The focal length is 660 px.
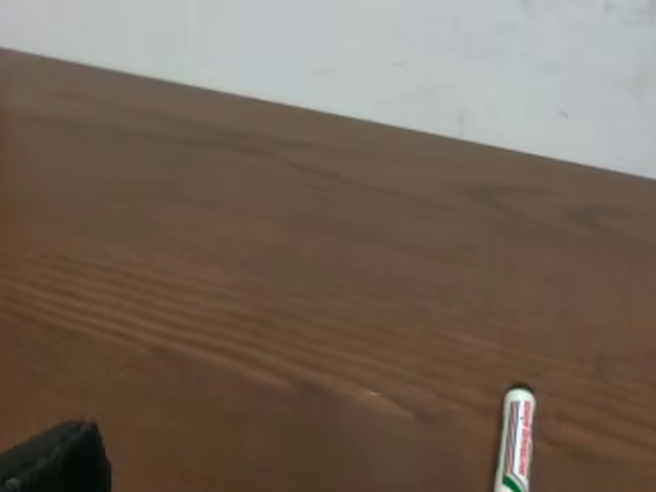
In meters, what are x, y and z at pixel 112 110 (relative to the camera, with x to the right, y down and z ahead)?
(-0.200, -0.128, 0.643)

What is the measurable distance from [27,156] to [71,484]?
20.22 inches

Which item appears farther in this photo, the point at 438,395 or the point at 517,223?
the point at 517,223

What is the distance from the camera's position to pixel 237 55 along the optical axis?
672 millimetres

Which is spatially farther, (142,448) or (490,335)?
(490,335)

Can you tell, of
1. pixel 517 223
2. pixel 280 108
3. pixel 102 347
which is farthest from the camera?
pixel 280 108

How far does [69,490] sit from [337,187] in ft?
1.477

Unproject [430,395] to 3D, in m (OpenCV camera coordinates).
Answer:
(0.054, 0.078, 0.340)

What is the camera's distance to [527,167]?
0.583 metres

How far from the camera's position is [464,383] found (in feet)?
1.145

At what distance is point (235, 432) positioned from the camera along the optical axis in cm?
31.8

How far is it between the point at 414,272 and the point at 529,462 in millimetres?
160

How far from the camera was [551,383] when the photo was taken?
1.152 feet

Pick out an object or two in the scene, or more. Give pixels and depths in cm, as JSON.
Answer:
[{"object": "black marker", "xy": [511, 468], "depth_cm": 28.2}]

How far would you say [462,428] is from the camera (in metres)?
0.323

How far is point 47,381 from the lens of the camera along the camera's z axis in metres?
0.343

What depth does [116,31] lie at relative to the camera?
2.329ft

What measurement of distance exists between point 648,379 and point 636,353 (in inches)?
0.86
